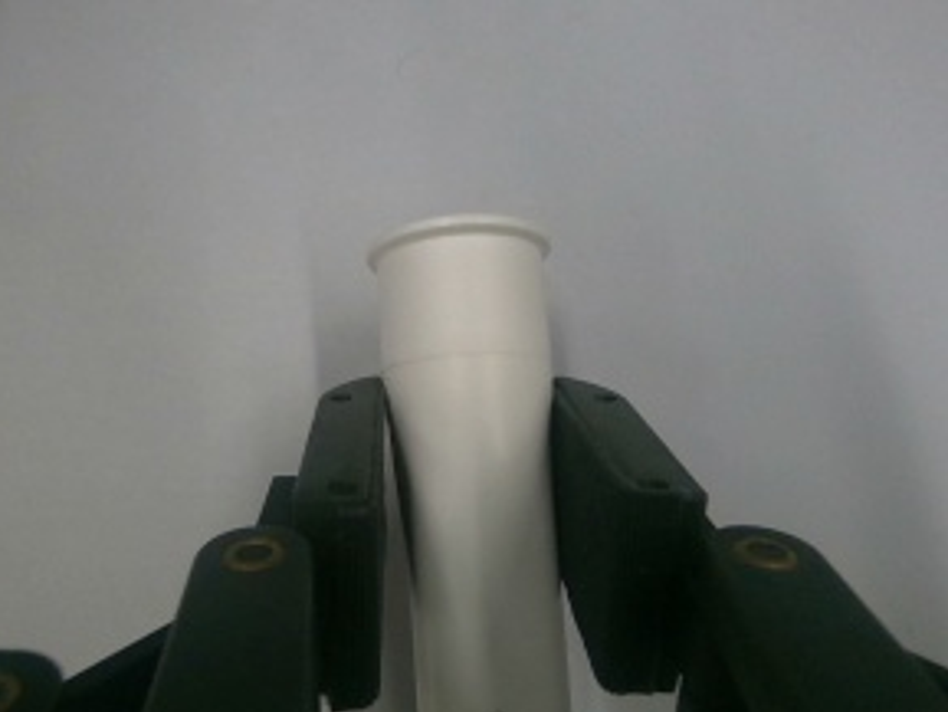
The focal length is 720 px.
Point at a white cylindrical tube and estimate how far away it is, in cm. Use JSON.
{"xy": [464, 326], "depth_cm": 8.0}
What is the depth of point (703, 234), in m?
0.14
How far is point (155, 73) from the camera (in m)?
0.14
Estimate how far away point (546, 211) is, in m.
0.13
